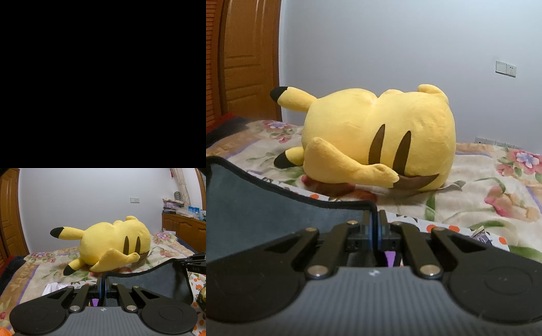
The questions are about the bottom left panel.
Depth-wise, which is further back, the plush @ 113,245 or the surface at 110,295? plush @ 113,245
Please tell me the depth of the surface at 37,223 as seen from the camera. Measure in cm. 126.4
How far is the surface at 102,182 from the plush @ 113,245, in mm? 1343
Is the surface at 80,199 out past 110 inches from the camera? no
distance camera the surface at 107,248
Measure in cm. 42.7
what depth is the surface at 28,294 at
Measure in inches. 12.6
